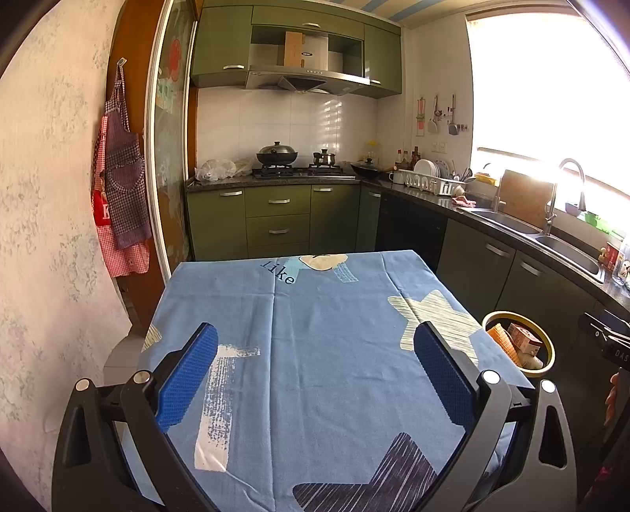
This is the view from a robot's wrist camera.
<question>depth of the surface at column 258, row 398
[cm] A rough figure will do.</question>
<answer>approximately 26 cm</answer>
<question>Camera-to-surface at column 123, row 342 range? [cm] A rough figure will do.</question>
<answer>approximately 104 cm</answer>
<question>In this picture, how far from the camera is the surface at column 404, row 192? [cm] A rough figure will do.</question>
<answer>approximately 131 cm</answer>
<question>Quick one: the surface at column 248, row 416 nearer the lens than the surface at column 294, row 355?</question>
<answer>yes</answer>
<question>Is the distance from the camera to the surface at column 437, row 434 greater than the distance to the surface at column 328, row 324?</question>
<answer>no</answer>
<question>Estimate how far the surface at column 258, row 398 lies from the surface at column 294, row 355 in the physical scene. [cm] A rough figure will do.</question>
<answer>approximately 9 cm</answer>
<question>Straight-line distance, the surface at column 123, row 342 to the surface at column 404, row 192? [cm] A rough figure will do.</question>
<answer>approximately 188 cm</answer>
